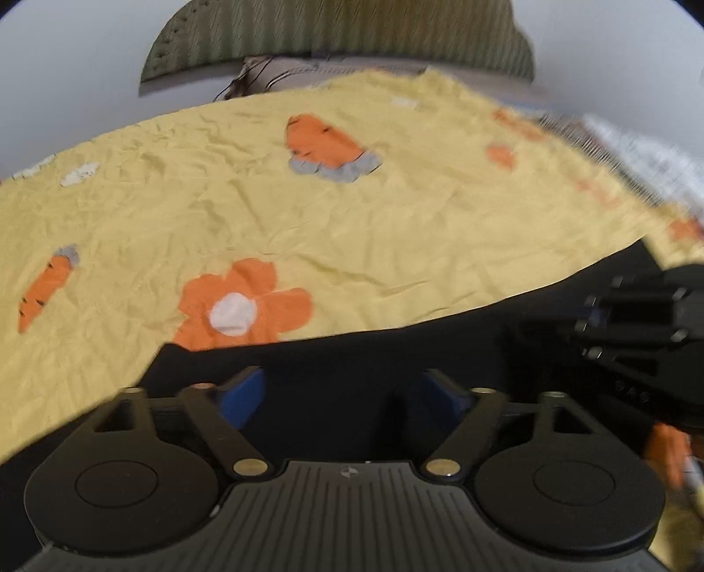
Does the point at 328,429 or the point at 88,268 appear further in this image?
the point at 88,268

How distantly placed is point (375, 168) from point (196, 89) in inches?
40.55

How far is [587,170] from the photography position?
49.3 cm

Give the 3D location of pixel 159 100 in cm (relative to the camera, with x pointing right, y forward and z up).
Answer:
(-68.1, 88.7, 70.9)

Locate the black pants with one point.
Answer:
(352, 360)

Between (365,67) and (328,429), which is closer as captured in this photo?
(328,429)

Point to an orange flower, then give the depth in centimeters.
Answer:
(242, 303), 21.0 centimeters

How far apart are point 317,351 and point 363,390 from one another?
0.115 ft

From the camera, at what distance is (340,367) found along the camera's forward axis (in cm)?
17.4

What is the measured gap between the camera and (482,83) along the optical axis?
40.08 inches

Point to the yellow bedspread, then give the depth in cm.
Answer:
[307, 211], 28.1 cm

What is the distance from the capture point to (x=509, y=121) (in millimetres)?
616

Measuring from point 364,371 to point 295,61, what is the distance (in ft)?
3.362

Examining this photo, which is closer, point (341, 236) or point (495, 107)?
point (341, 236)

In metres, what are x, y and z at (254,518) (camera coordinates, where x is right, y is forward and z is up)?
(-0.017, 0.047, -0.039)

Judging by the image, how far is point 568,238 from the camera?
0.988 ft

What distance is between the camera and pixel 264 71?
82.1 centimetres

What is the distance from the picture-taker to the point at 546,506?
45 mm

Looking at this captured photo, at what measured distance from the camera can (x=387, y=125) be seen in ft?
1.443

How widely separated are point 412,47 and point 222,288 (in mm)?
1486
